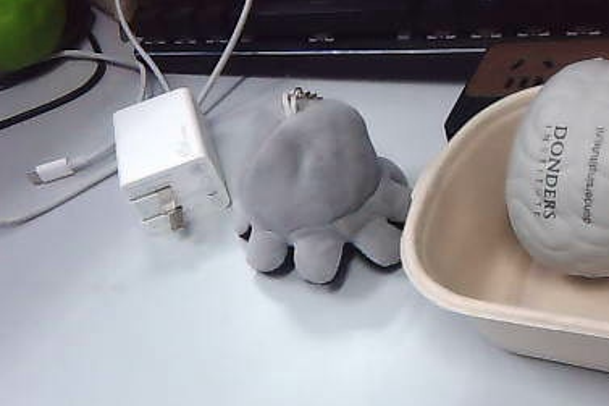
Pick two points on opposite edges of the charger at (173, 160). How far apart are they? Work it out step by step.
Actual size: about 4.5 cm
Edges: (119, 180), (212, 146)
Apparent size = sqrt((212 - 119)^2 + (180 - 146)^2) = 99 px
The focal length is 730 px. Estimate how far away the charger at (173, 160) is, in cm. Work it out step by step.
Depth = focal length * actual size / apparent size = 730 * 4.5 / 99 = 33.2 cm
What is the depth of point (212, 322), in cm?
31.3
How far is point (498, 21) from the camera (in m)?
0.359
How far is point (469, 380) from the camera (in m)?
0.266
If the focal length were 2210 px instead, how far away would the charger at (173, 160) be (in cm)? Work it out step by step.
Depth = focal length * actual size / apparent size = 2210 * 4.5 / 99 = 100.5 cm
